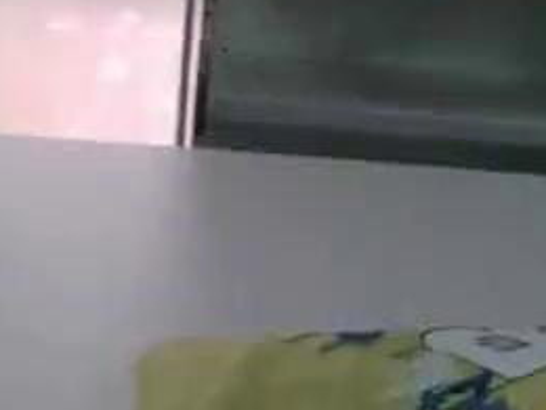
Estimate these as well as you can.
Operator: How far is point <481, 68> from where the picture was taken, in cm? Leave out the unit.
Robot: 158
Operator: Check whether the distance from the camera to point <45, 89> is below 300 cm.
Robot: yes
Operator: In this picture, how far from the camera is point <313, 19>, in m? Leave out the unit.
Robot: 1.49
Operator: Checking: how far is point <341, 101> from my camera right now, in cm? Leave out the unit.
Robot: 120
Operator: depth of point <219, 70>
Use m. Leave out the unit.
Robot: 1.33
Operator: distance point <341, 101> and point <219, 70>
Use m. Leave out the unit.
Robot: 0.26
